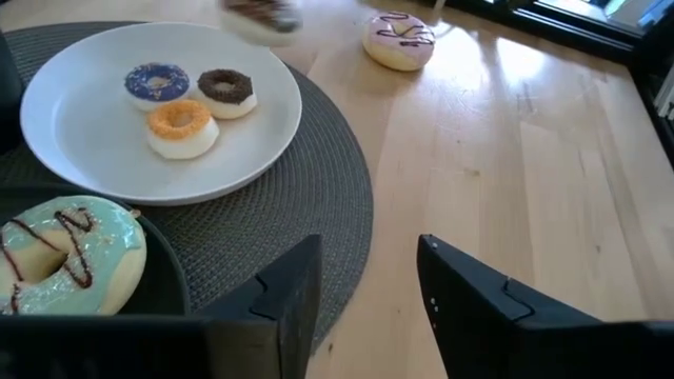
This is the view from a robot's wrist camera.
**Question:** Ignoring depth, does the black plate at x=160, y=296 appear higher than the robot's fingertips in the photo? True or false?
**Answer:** False.

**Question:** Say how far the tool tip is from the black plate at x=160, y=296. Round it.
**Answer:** Distance from the claw tips to the black plate at x=160, y=296 is estimated at 14 cm.

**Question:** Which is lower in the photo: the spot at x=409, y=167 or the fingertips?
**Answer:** The fingertips are lower in the photo.

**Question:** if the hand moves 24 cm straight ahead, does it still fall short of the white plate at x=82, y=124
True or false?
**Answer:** False

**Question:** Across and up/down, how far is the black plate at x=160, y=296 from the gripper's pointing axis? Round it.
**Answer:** Aligning the claw with the black plate at x=160, y=296 in the gripper frame takes 11 cm left and 6 cm down.

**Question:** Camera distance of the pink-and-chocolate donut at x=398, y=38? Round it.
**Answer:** Looking through the camera, the pink-and-chocolate donut at x=398, y=38 is about 38 cm away.

